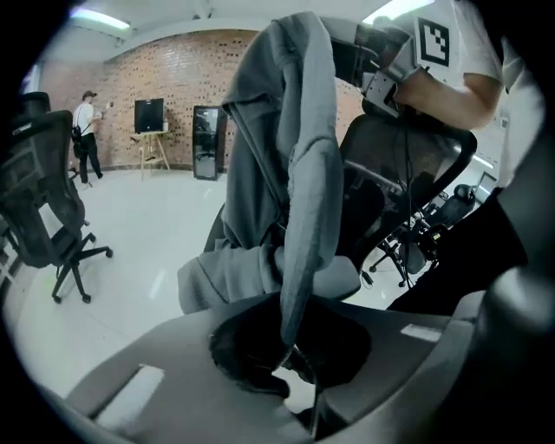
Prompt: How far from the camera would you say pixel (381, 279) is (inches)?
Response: 44.3 in

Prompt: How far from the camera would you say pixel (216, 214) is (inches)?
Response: 47.8 in

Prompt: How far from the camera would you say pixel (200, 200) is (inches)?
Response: 52.4 in

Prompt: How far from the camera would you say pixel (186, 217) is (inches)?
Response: 42.5 in

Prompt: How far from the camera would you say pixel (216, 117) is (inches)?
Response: 49.6 in

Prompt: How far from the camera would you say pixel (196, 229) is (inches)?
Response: 39.4 in

